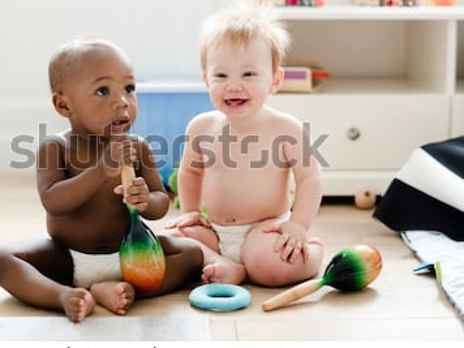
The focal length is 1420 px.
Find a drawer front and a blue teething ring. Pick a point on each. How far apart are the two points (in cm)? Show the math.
Drawer front: pixel (368, 127), depth ~ 301.2 cm
Blue teething ring: pixel (219, 297), depth ~ 234.6 cm
Difference across the image ~ 45.0 cm
Depth difference = 301.2 - 234.6 = 66.6 cm
Distance = sqrt(difference across the image**2 + depth difference**2) = sqrt(45.0**2 + 66.6**2) = 80.4 cm
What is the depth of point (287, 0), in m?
3.047
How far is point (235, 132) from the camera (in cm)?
251.4
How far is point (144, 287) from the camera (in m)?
2.320
